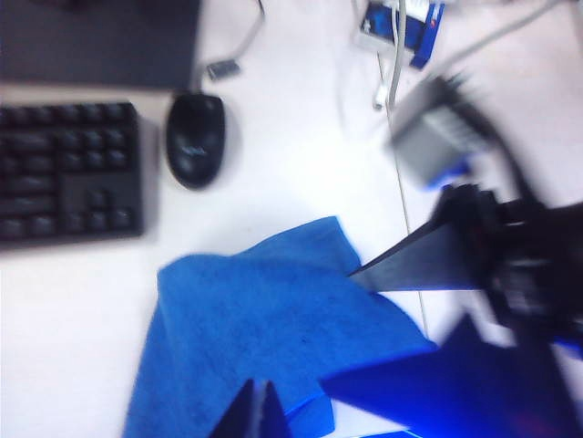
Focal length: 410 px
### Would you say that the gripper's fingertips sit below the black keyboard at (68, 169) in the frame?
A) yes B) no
A)

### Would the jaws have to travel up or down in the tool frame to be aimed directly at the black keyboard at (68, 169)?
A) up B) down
B)

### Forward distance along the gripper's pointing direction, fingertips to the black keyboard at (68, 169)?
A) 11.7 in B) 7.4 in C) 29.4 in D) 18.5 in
A)

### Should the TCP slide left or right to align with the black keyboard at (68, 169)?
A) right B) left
B)

